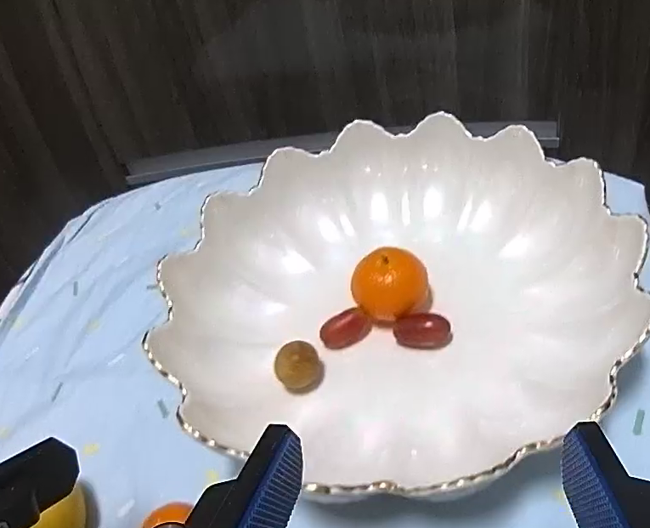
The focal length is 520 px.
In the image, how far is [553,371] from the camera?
0.846ft

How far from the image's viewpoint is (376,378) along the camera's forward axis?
0.294 m

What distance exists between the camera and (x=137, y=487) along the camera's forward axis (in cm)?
28.2

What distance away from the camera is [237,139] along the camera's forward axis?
0.647 m

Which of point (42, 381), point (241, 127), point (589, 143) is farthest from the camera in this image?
point (241, 127)

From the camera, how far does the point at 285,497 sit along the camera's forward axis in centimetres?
10.7

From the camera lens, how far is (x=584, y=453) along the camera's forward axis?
9.2 centimetres

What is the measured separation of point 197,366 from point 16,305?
0.255 meters

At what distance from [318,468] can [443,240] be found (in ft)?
0.614

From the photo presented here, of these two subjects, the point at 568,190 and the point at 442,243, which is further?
the point at 442,243

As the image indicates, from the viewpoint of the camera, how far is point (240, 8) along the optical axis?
0.523 m

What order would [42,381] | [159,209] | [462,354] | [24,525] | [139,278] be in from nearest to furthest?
1. [24,525]
2. [462,354]
3. [42,381]
4. [139,278]
5. [159,209]

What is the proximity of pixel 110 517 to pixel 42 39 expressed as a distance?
0.587 m

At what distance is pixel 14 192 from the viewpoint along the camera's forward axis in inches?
30.29

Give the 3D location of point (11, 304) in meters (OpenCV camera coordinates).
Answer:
(-0.295, 0.032, 0.424)

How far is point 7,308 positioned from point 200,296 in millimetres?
244

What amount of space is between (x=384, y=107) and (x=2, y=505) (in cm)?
55.4

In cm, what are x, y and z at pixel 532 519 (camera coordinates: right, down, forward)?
(9.4, 12.2, 21.3)

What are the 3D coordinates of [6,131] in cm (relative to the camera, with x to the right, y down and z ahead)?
(-50.1, -20.4, 68.3)

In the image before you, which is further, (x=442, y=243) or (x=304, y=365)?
(x=442, y=243)

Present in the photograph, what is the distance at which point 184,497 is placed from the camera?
27.1 cm

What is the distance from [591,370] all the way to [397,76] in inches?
16.58

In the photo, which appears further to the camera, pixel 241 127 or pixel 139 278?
pixel 241 127
